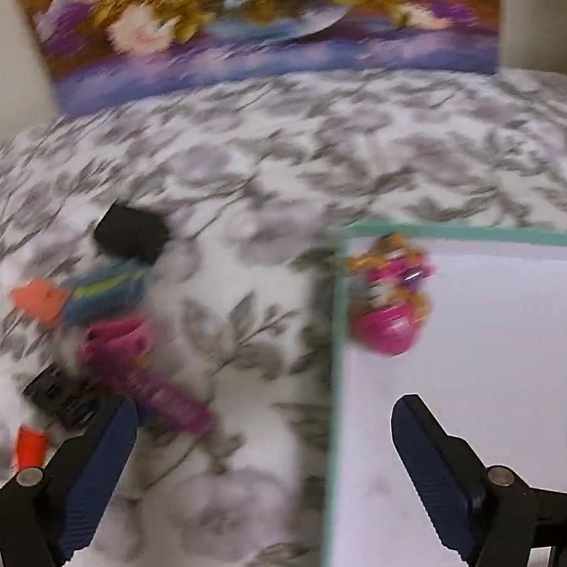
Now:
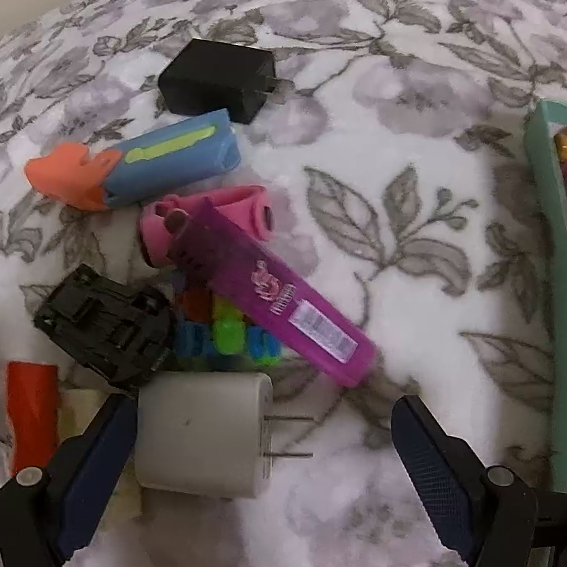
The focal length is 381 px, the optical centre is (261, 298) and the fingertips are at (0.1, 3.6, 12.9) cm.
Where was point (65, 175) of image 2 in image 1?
[38, 304]
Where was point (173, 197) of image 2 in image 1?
[98, 325]
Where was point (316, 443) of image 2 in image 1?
[181, 471]
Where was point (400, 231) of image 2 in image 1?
[237, 340]
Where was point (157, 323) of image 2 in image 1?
[88, 397]
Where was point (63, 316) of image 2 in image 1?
[39, 393]
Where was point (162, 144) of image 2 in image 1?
[96, 285]
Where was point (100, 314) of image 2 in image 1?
[60, 392]
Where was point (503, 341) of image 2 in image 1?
[306, 407]
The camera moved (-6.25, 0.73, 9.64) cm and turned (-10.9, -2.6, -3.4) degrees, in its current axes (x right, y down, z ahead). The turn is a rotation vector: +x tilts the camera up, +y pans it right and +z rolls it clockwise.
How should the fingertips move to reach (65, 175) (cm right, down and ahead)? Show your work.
Same point in image 1: (38, 304)
Lens distortion: too large to triangulate
Depth by eye ≈ 17.2 cm
Right of the camera ≈ -10.2 cm
Down from the camera ≈ -6.4 cm
Offset = (right, down, depth) - fingertips = (-10.2, -6.4, 17.2) - (0.1, 3.6, 12.9) = (-10.3, -10.0, 4.3) cm
If I closed now, would that point be between the fingertips? no
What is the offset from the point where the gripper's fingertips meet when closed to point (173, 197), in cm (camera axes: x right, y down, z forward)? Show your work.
Same point in image 1: (98, 325)
Lens distortion: too large to triangulate
Depth by eye ≈ 15.2 cm
Right of the camera ≈ -3.7 cm
Down from the camera ≈ -4.2 cm
Offset = (right, down, depth) - fingertips = (-3.7, -4.2, 15.2) - (0.1, 3.6, 12.9) = (-3.8, -7.8, 2.3) cm
If I closed now, would that point be between the fingertips? no
